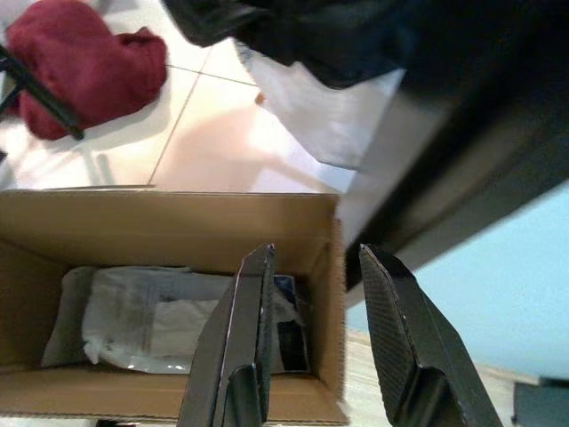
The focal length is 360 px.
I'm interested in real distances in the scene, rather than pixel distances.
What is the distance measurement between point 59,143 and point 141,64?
282mm

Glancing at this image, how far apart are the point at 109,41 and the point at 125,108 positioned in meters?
0.16

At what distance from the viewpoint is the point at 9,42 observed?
76.2 cm

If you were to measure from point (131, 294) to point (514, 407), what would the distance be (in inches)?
27.27

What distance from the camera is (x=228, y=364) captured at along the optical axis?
0.07 metres

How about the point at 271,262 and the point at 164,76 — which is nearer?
the point at 271,262

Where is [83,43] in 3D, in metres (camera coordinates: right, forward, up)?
(-0.461, 0.808, 0.376)

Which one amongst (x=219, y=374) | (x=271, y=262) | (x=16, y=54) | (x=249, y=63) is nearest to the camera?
(x=219, y=374)

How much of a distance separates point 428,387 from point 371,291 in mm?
32

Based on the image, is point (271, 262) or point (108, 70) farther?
point (108, 70)

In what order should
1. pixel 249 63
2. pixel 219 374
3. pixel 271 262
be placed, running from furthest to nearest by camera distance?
pixel 249 63
pixel 271 262
pixel 219 374

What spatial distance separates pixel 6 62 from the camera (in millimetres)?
716

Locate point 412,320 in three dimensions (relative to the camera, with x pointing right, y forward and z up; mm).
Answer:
(26, 75, -23)

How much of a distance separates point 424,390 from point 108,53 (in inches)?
38.47

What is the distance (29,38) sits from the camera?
0.77 metres

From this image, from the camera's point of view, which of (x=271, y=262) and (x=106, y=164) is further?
(x=106, y=164)

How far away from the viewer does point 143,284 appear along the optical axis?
60.4 cm

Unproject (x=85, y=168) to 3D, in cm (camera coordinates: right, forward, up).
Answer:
(-46.7, 83.2, 9.5)

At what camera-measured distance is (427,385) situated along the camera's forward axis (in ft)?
0.22

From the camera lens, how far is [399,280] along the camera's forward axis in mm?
86

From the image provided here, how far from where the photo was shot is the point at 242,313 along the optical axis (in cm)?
7.8

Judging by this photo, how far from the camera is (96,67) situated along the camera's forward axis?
831 millimetres
